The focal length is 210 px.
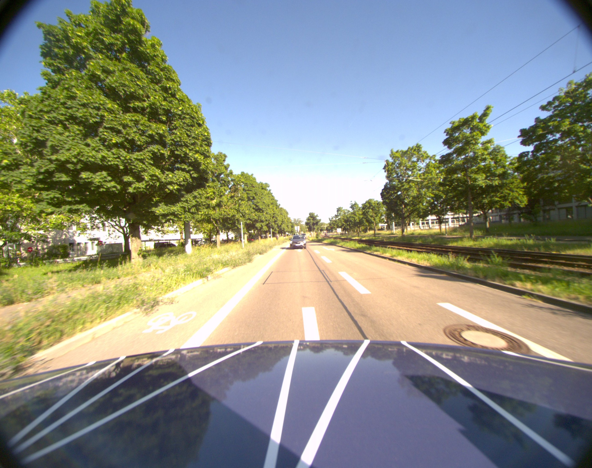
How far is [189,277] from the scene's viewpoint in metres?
7.36

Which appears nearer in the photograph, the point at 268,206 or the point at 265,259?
the point at 265,259

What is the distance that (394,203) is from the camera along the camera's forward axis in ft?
105

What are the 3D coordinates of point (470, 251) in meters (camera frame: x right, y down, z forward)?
(11.94, 1.00, 14.32)

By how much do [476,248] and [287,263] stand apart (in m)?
14.3

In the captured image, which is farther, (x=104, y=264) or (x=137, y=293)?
(x=104, y=264)

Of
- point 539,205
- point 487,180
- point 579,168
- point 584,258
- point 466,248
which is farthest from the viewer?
point 539,205

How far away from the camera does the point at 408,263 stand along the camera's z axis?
9456 millimetres

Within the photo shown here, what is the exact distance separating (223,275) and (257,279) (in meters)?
1.27

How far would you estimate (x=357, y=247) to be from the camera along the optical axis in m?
18.5

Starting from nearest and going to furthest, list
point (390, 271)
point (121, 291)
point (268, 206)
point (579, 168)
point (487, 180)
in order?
point (121, 291), point (390, 271), point (487, 180), point (579, 168), point (268, 206)

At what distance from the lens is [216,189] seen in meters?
22.3

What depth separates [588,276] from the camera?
22.7ft

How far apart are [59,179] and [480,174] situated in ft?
89.4

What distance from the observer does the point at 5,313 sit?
5.27 metres

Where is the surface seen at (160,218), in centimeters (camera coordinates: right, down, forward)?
(-678, -87, 1034)

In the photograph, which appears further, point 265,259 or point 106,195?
point 265,259

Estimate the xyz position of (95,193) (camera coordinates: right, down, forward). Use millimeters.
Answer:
(-8590, -1828, 8853)

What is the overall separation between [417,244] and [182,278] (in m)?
22.8

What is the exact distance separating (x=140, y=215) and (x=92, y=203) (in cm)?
182

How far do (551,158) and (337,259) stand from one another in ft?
74.5

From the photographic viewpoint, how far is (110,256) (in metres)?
21.9

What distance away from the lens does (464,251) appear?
14842 millimetres
